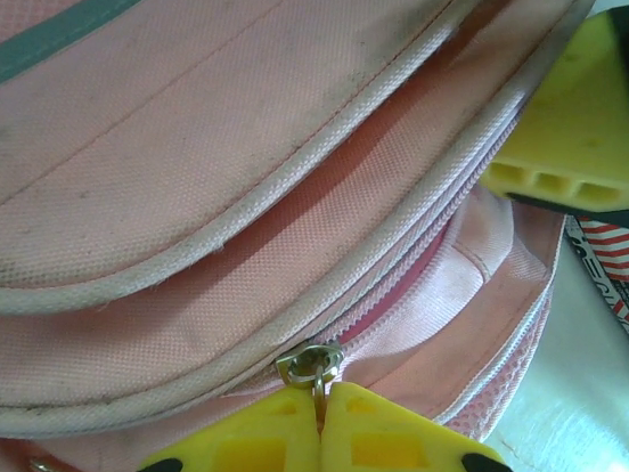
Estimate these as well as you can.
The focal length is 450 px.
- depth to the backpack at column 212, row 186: 8.3 cm
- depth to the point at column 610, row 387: 27.4 cm
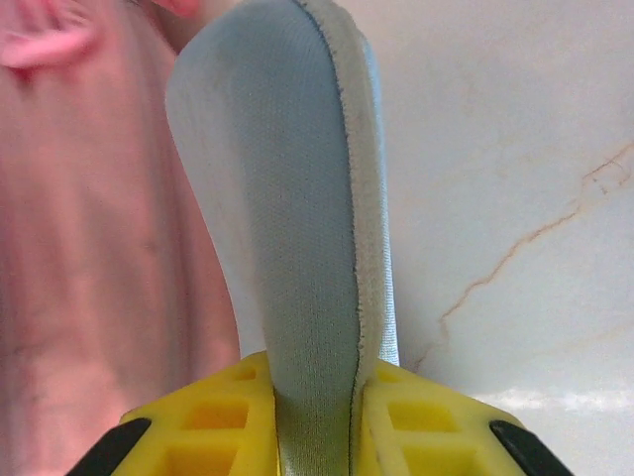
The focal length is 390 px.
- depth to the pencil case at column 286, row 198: 6.1 cm
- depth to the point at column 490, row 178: 13.2 cm
